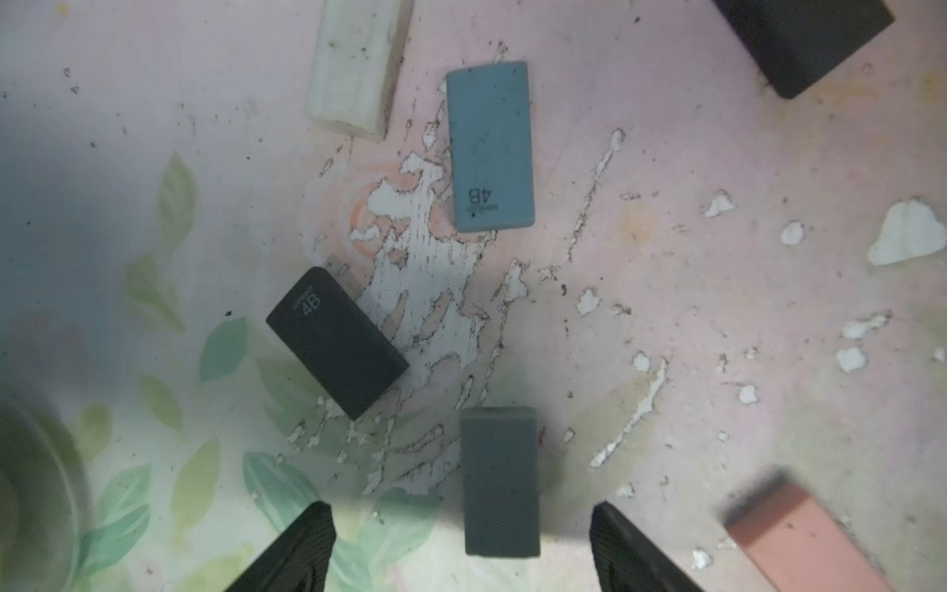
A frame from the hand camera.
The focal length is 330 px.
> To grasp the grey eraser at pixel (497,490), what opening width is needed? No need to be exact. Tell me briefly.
Approximately 2 centimeters.
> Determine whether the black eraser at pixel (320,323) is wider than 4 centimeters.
No
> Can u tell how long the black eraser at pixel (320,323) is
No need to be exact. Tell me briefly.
Somewhere around 4 centimeters.
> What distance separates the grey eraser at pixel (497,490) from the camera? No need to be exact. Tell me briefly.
About 10 centimeters from the camera.
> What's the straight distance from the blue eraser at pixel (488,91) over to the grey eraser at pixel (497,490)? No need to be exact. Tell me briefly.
roughly 11 centimeters
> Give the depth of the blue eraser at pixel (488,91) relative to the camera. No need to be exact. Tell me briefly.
10 centimeters from the camera.
